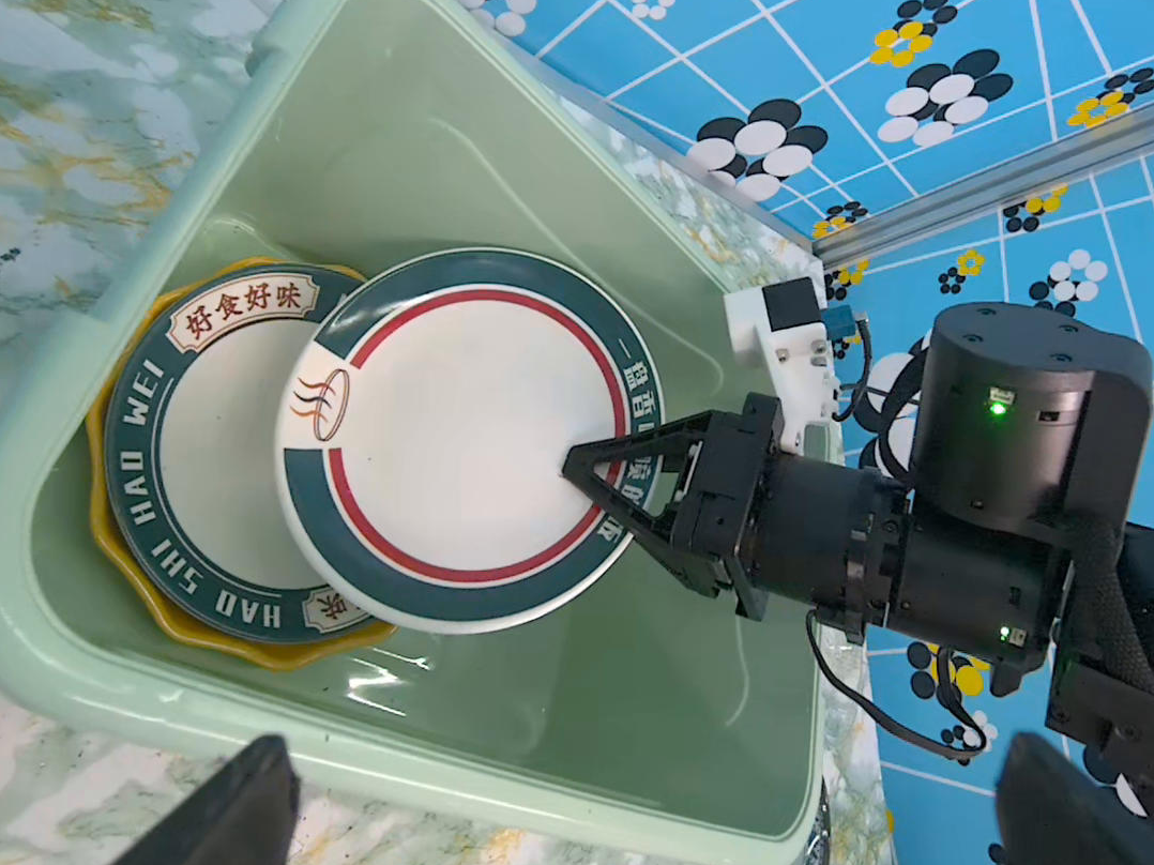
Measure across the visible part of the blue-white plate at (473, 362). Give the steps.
Actual size ≈ 16.7 cm
Edges: (415, 626), (512, 252)
Size in the image = √((512 - 415)² + (626 - 252)²) = 386 px
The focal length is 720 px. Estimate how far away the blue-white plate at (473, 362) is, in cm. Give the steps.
Depth = focal length × actual size / size in the image = 720 × 16.7 / 386 = 31.2 cm
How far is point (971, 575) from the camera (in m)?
0.252
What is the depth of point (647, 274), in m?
0.407
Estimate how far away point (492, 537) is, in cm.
32.6
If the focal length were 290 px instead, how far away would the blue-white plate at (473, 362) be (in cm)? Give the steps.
Depth = focal length × actual size / size in the image = 290 × 16.7 / 386 = 12.5 cm
